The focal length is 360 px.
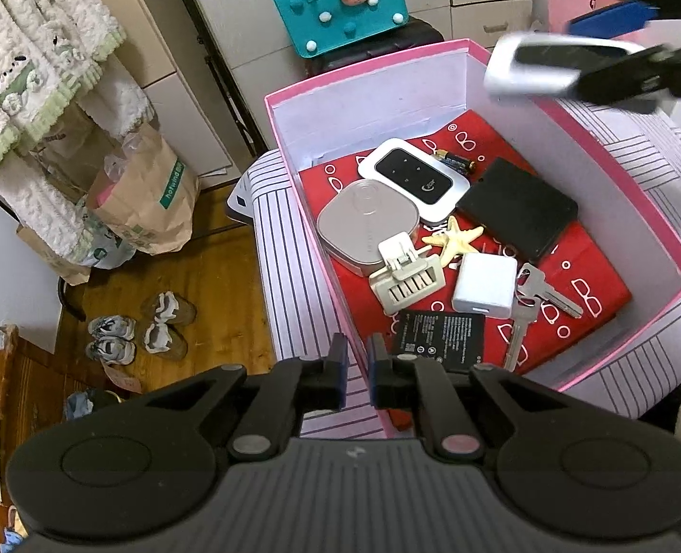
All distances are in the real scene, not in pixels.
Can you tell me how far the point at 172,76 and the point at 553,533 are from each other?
4.015ft

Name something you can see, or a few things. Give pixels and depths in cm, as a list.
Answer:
- pink cardboard box [635,193]: 16.4 cm

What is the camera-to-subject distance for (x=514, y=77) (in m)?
0.14

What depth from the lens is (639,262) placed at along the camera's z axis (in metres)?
0.18

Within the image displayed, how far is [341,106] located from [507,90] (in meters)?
0.19

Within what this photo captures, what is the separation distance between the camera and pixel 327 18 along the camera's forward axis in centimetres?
65.8

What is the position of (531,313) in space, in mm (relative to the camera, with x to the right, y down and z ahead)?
(135, 27, 228)

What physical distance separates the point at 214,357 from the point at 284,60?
90.2 centimetres

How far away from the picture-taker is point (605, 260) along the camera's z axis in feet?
0.71

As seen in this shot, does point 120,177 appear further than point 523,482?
Yes

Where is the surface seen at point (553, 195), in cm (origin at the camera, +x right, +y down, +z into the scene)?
(16.5, -6.2, 23.8)

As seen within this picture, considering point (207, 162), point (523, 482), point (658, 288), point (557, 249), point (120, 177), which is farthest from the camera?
point (207, 162)

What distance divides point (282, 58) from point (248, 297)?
729 mm

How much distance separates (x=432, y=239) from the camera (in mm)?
282

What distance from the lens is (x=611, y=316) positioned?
20.6cm

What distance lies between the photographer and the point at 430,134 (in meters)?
0.34

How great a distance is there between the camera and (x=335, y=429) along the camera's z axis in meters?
0.23

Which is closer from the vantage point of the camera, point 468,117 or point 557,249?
point 557,249
